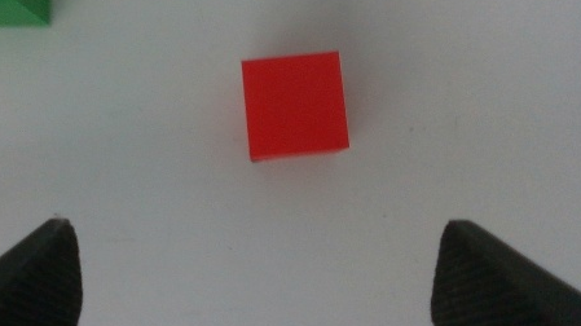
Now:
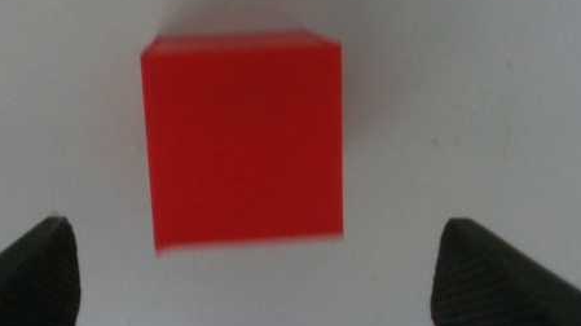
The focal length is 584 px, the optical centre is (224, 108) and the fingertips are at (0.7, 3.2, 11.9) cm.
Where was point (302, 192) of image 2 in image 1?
[324, 125]
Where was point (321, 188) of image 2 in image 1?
[333, 123]
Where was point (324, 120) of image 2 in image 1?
[332, 88]
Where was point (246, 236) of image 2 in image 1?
[297, 151]
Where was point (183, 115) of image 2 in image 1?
[263, 91]
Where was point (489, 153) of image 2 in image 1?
[446, 134]
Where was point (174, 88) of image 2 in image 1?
[258, 78]
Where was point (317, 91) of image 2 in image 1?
[328, 74]
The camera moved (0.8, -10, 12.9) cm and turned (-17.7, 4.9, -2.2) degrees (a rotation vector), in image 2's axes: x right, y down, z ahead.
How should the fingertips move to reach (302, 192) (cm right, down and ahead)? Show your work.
Same point in image 1: (324, 125)
Lens distortion: small
Without the rotation = (324, 125) rotated by (17.7, -4.9, 2.2) degrees = (279, -56)
Disparity in y = -56 − 192 = -248 px
Pixels from centre = -56 − 108 = -164 px
Depth = (focal length × move down − pixels from centre × move ahead) / disparity = (584 × (-10) − (-164) × 12.9) / (-248) = (-5840 − (-2115.6)) / (-248) = -3724.4 / (-248) = 15.0 cm
Right of the camera = (x − centre x) × depth / focal length = (302 − 224) × 15.0 / 584 = 2.0 cm
Down from the camera = (y − centre y) × depth / focal length = (192 − 108) × 15.0 / 584 = 2.2 cm
Offset = (right, down, depth) − fingertips = (2.0, 2.2, 15.0) − (0.7, 3.2, 11.9) = (1.3, -1.0, 3.1) cm
Between the fingers? no
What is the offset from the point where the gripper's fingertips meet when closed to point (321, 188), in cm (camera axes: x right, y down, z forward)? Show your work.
Same point in image 1: (333, 123)
Lens distortion: small
Without the rotation = (333, 123) rotated by (17.7, -4.9, 2.2) degrees = (288, -58)
Disparity in y = -58 − 188 = -246 px
Pixels from centre = -58 − 108 = -166 px
Depth = (focal length × move down − pixels from centre × move ahead) / disparity = (584 × (-10) − (-166) × 12.9) / (-246) = (-5840 − (-2141.4)) / (-246) = -3698.6 / (-246) = 15.0 cm
Right of the camera = (x − centre x) × depth / focal length = (321 − 224) × 15.0 / 584 = 2.5 cm
Down from the camera = (y − centre y) × depth / focal length = (188 − 108) × 15.0 / 584 = 2.1 cm
Offset = (right, down, depth) − fingertips = (2.5, 2.1, 15.0) − (0.7, 3.2, 11.9) = (1.8, -1.1, 3.1) cm
Between the fingers? no
